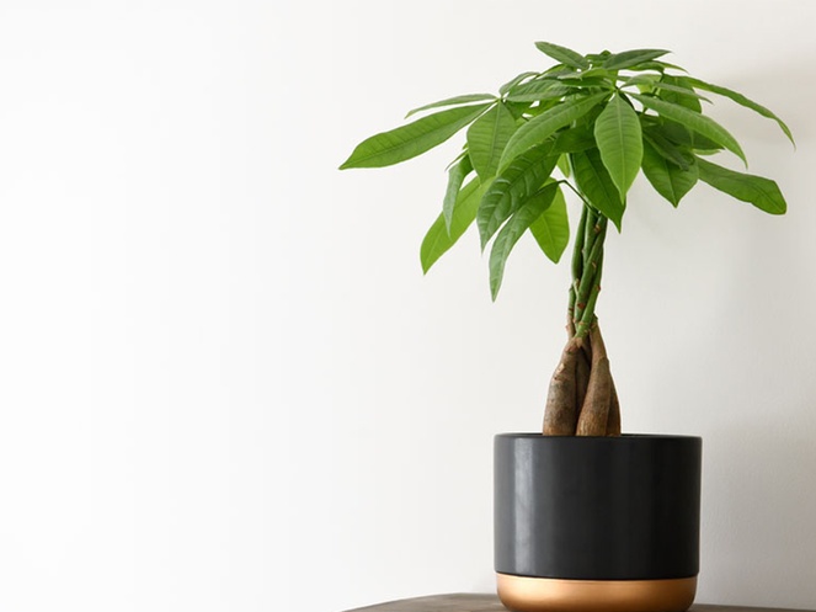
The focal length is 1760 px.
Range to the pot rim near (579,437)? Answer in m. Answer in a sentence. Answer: The camera is 1.26 m from the pot rim near (579,437).
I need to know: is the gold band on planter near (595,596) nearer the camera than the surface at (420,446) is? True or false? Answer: True.
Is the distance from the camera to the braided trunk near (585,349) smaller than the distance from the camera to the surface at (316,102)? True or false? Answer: True.
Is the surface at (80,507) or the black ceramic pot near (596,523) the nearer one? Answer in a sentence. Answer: It looks like the black ceramic pot near (596,523) is nearer.
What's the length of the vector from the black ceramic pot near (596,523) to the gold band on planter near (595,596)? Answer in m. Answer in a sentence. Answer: They're about 0.05 m apart.
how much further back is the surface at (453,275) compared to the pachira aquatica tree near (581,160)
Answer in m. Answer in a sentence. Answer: That's about 0.21 m.
